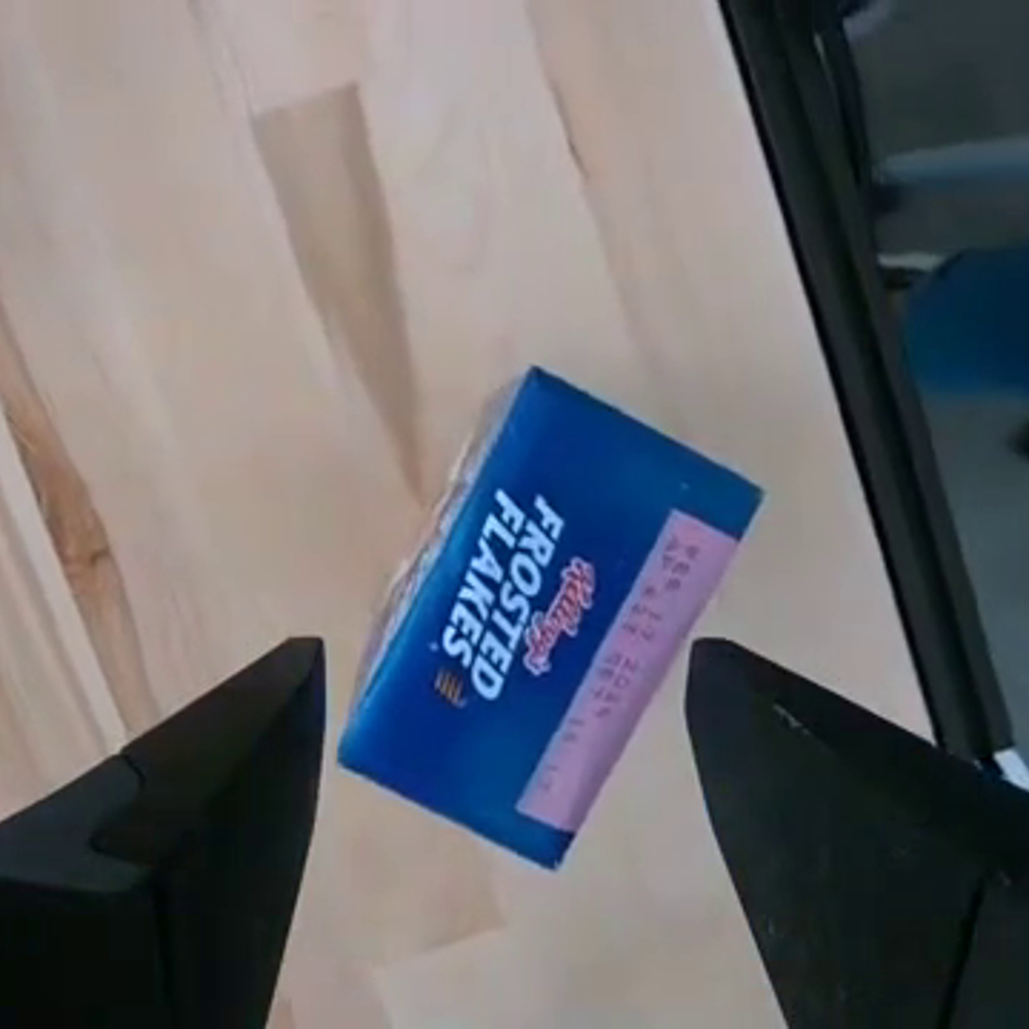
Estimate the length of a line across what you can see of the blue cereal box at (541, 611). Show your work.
Actual size: about 7.0 cm
Endpoints: (434, 811), (642, 426)
Size in the image = sqrt((642 - 434)^2 + (811 - 426)^2) = 438 px
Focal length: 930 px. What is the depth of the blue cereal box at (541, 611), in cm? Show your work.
Depth = focal length * actual size / size in the image = 930 * 7.0 / 438 = 14.9 cm
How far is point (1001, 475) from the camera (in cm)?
112.9
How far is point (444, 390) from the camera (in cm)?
26.8
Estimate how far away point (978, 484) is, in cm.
112.9
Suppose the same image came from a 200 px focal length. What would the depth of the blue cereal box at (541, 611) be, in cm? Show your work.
Depth = focal length * actual size / size in the image = 200 * 7.0 / 438 = 3.2 cm
